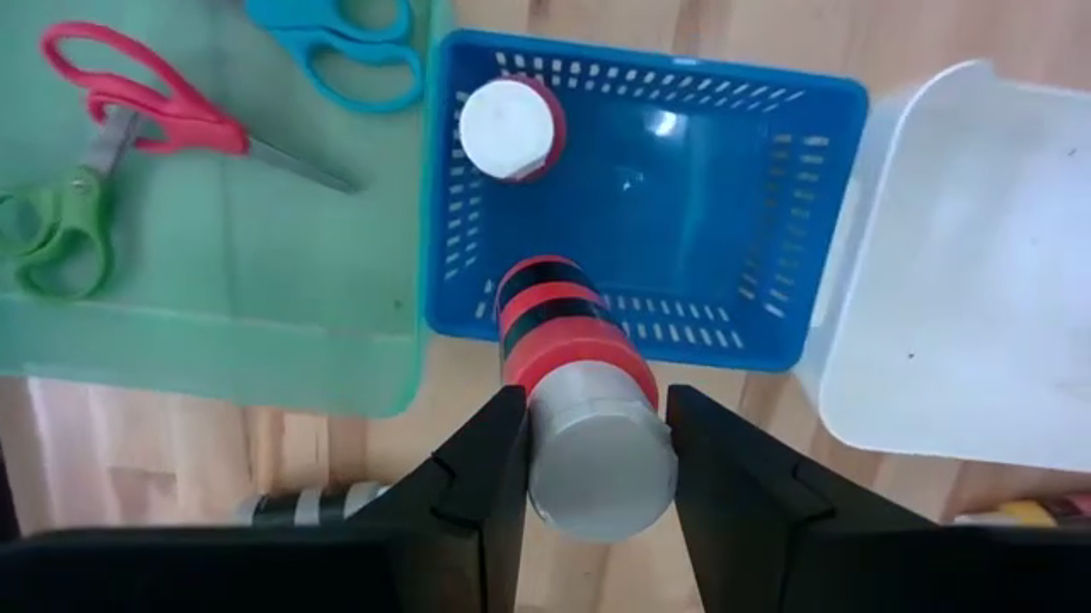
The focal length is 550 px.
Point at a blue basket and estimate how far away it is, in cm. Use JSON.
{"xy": [684, 201], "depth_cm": 25.9}
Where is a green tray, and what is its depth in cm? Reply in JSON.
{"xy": [256, 309], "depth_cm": 27.9}
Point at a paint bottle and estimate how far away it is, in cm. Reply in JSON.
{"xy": [604, 462], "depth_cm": 9.3}
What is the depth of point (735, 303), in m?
0.27
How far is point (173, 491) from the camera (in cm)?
31.5
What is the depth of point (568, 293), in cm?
14.3
